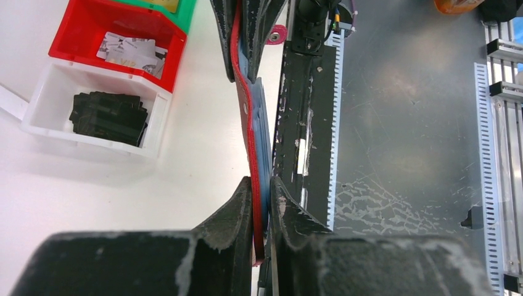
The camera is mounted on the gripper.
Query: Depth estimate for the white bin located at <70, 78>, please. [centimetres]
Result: 43.9 centimetres
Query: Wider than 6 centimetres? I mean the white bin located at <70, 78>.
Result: yes
